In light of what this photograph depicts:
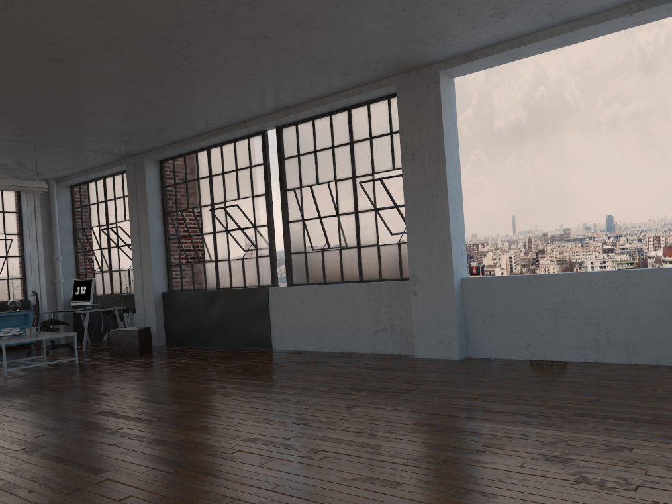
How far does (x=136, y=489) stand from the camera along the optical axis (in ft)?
9.98

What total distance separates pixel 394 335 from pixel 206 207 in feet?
13.2

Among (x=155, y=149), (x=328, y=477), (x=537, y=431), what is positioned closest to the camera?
(x=328, y=477)

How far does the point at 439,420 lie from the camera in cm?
399

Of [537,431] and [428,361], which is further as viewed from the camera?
[428,361]

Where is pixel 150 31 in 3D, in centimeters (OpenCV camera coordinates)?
(-162, -192, 517)

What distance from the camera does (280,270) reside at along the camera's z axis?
42010mm

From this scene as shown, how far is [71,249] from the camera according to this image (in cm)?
1195

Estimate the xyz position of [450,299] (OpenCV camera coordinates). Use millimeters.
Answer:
(1261, 526, 6451)

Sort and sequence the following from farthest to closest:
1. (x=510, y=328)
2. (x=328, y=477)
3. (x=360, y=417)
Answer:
1. (x=510, y=328)
2. (x=360, y=417)
3. (x=328, y=477)

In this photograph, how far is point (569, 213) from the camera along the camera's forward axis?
30598mm

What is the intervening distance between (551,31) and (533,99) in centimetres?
2857

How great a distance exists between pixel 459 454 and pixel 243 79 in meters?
4.84

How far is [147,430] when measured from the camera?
4.26 meters

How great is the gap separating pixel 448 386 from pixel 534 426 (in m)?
1.39

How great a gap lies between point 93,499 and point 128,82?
4.75 m

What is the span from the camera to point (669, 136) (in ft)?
82.6

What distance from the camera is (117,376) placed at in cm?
690

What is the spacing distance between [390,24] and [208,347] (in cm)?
579

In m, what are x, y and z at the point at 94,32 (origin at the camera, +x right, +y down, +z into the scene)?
(-2.08, -1.89, 5.11)

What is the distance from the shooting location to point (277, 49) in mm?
5783

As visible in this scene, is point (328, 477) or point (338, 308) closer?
point (328, 477)
